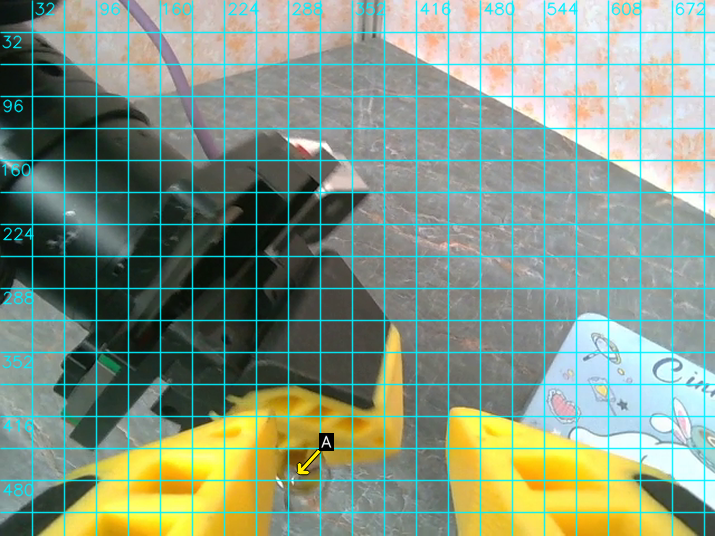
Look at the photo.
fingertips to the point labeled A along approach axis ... 2.3 cm.
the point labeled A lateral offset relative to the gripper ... Left 1.9 cm.
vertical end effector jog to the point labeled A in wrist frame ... Down 4.3 cm.
